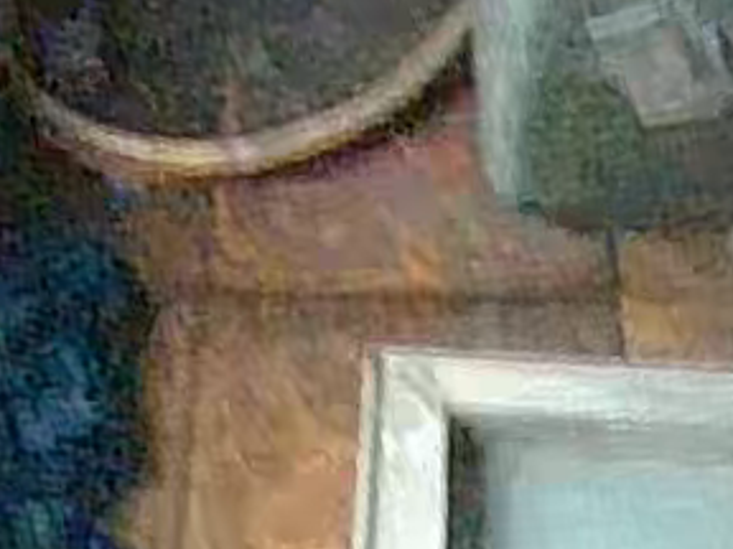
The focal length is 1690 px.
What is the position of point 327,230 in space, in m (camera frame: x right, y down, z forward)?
(-0.020, -0.022, 0.868)

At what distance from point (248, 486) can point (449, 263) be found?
178mm

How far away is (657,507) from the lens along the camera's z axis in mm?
712

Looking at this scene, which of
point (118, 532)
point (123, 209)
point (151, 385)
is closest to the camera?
point (118, 532)

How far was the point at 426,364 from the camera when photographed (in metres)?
0.756

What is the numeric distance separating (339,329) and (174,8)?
25.9 centimetres

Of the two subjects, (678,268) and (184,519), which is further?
(678,268)

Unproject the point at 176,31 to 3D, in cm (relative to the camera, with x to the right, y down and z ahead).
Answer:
(-10.7, -13.6, 97.5)

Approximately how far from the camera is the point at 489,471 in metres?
0.708

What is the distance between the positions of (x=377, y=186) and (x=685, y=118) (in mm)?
177

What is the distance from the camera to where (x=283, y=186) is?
0.888 m

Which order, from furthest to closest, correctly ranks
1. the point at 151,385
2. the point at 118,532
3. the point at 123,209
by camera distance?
the point at 123,209, the point at 151,385, the point at 118,532

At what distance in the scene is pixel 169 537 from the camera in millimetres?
709

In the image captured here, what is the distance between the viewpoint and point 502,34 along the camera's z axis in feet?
2.597

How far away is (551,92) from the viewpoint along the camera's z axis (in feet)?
2.570

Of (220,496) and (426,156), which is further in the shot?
(426,156)

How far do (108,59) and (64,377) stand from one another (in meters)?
0.239

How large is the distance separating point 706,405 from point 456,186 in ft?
0.636

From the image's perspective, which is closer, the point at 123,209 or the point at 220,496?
the point at 220,496

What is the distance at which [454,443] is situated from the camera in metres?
0.716

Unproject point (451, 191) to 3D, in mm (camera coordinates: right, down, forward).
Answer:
(44, -43, 884)

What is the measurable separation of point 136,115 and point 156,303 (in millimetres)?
144

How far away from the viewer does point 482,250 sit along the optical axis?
858mm
